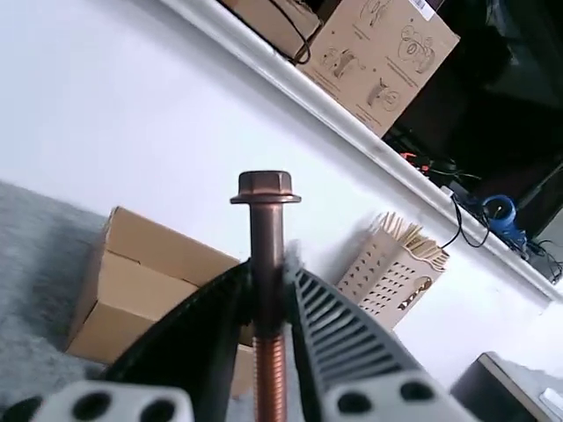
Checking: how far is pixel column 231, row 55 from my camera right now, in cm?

around 45.6 cm

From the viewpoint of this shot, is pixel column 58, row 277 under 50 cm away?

yes

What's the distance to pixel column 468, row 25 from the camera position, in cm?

around 106.6 cm

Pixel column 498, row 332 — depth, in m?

around 1.089 m

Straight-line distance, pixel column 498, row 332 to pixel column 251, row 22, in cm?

around 104.7 cm

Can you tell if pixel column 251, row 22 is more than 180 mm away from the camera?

yes

